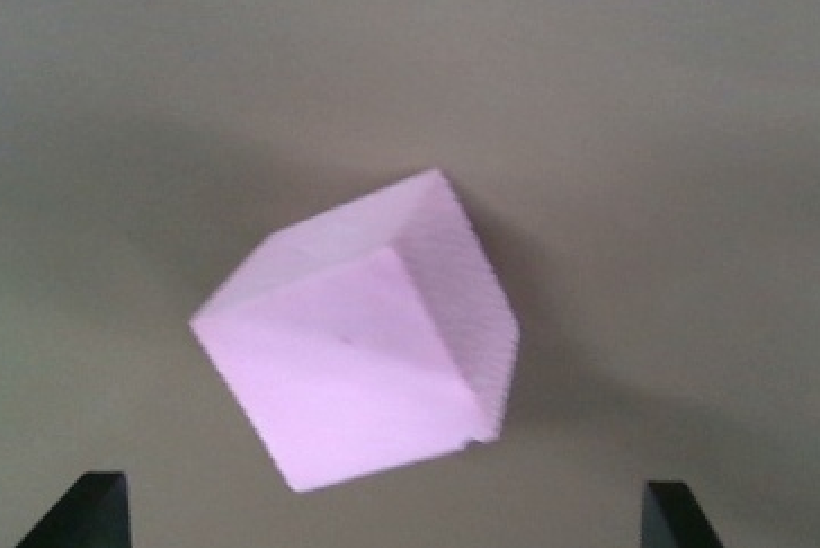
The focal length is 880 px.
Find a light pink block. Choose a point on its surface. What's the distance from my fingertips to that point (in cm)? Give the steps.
Where the fingertips would meet: pixel (387, 525), depth ≈ 16.4 cm
Light pink block: pixel (361, 337), depth ≈ 22.4 cm
Ahead = object depth - fingertip depth = 22.4 - 16.4 = 6.0 cm
Right of the fingertips ≈ -1.0 cm
Down from the fingertips ≈ -2.6 cm
Distance = sqrt(ahead^2 + right^2 + down^2) = sqrt(6.0^2 + (-1.0)^2 + (-2.6)^2) = 6.6 cm
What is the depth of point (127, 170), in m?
0.288
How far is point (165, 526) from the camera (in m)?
0.342
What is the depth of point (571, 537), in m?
0.308
